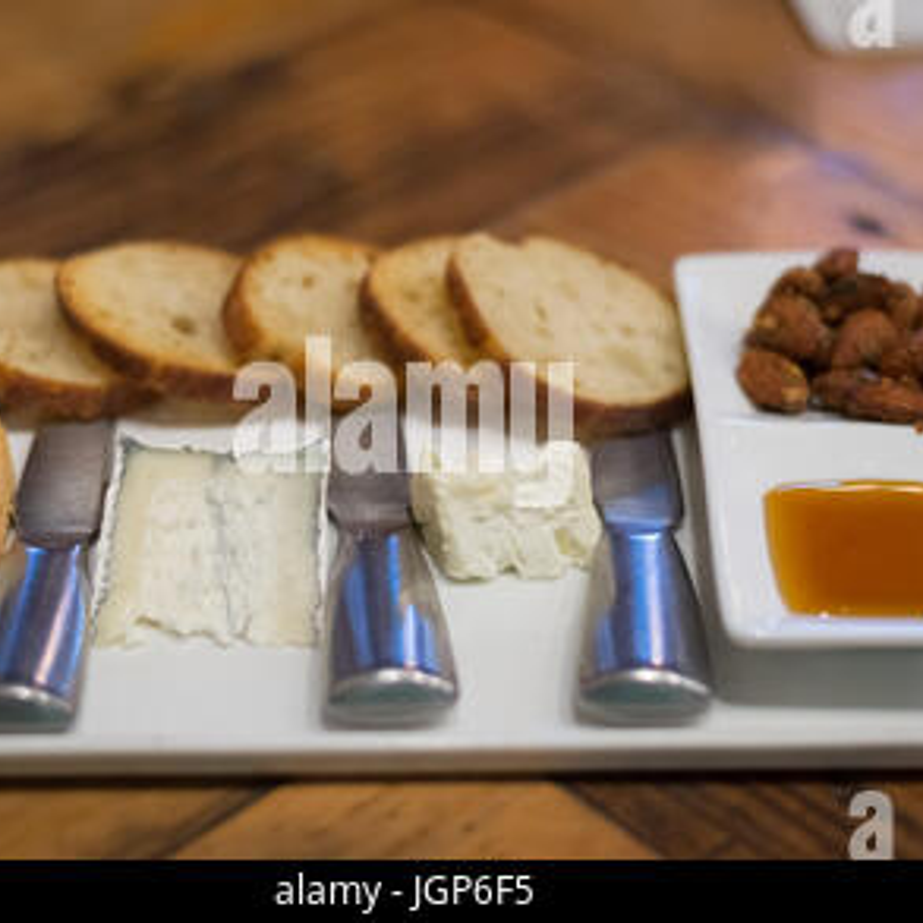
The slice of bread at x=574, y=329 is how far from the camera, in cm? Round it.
It's roughly 58 centimeters from the lens.
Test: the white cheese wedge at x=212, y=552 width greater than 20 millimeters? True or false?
true
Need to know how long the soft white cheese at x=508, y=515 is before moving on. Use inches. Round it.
That's around 2 inches.
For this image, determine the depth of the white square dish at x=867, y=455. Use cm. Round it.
Estimated at 53 centimeters.
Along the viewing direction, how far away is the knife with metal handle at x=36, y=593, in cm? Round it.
Maybe 49 centimeters.
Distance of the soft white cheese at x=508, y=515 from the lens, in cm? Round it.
It's about 51 centimeters away.
